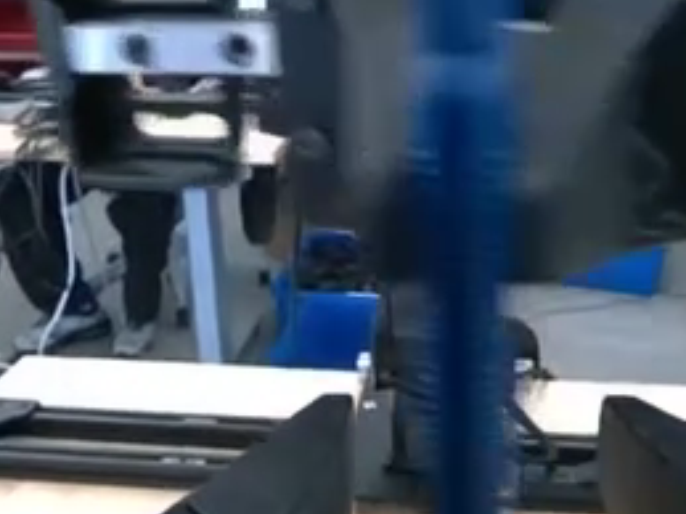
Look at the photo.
[INFO] the spot at pixel (462, 22) range from camera: 0.3 feet
[INFO] estimated 3D distance, the spot at pixel (234, 340) to the spot at pixel (676, 353): 4.5 feet
[INFO] the spot at pixel (250, 290) depth (from camera): 9.3 feet
[INFO] the spot at pixel (11, 345) z distance from camera: 9.4 feet
[INFO] the spot at pixel (234, 340) depth estimate: 8.2 feet
[INFO] camera-to-spot at pixel (676, 353) distance: 8.5 feet
[INFO] the spot at pixel (19, 512) to the spot at pixel (462, 22) dist: 2.0 feet
